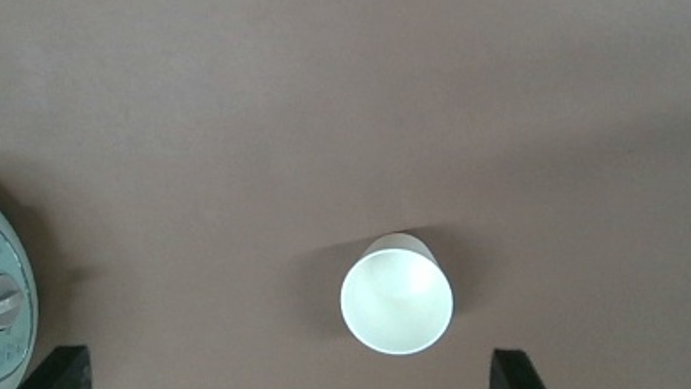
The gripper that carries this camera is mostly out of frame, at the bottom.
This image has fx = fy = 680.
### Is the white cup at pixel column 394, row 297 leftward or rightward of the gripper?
In the photo, the white cup at pixel column 394, row 297 is found to the right of the gripper.

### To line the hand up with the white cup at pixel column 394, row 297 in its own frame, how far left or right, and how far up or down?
Aligning the claw with the white cup at pixel column 394, row 297 in the gripper frame takes 5.4 cm to the right and 8.6 cm down.

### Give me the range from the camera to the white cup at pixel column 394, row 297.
The distance from the camera to the white cup at pixel column 394, row 297 is 48.6 cm.

